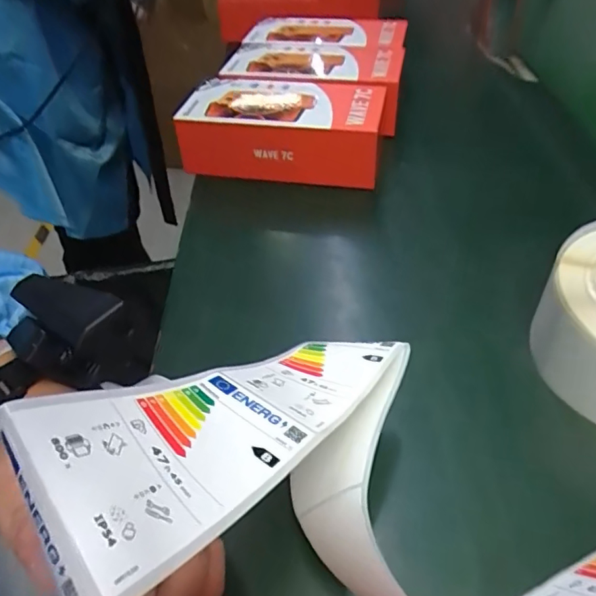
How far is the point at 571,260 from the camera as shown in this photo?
322 millimetres

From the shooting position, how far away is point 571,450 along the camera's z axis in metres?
0.295

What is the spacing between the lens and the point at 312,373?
24.7cm

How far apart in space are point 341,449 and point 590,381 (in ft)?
0.514

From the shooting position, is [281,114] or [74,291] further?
[281,114]

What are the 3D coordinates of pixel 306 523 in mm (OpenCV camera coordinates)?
(4, 99, 227)

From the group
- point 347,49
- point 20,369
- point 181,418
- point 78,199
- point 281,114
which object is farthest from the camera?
point 78,199

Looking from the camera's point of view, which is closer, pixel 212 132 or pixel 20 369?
pixel 20 369

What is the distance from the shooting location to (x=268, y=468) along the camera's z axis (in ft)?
0.563

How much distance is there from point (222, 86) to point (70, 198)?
41.6cm

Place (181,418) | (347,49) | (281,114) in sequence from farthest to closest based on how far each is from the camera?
(347,49)
(281,114)
(181,418)

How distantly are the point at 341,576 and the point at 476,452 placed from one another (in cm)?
12.9

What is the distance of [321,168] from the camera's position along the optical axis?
0.459m

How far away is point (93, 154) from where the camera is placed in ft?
2.637

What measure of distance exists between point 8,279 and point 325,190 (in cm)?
27.3

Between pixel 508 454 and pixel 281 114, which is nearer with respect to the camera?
pixel 508 454

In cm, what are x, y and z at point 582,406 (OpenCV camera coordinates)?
(16.1, 6.1, 29.3)

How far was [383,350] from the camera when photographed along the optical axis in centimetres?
26.2

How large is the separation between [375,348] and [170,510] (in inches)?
5.85

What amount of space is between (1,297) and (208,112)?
0.861 feet

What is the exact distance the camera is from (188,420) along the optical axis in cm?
17.6

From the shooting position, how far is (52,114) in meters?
0.717

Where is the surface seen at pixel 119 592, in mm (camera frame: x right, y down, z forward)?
(-39, 64, 113)
